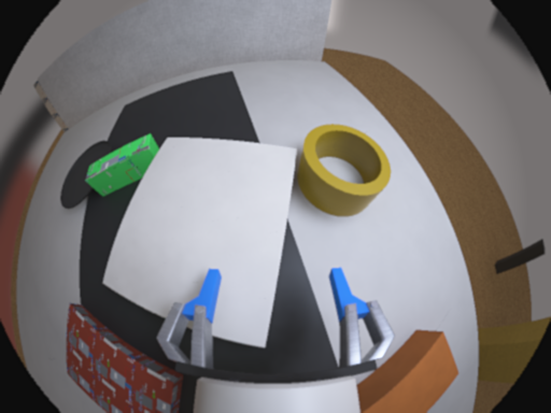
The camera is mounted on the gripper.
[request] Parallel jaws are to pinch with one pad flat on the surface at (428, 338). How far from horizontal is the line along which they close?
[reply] 0 deg.
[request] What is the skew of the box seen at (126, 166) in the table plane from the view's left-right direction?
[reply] 21 deg.
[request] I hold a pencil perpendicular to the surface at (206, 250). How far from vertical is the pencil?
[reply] 0 deg.
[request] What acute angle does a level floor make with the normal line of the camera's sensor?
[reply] 63 deg.
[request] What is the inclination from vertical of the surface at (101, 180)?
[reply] 0 deg.
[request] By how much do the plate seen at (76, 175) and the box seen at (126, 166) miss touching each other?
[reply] 9 millimeters.
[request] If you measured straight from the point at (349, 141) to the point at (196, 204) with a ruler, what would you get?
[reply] 187 millimeters.
